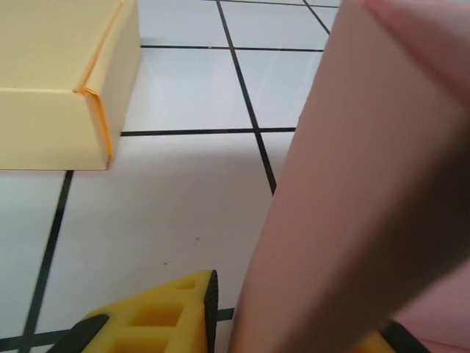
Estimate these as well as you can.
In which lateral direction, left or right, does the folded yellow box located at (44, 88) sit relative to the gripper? left
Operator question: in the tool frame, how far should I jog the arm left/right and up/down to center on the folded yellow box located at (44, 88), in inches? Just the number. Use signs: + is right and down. [-3.0, -2.1]
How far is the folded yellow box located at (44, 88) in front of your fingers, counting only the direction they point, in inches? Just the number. 1.9
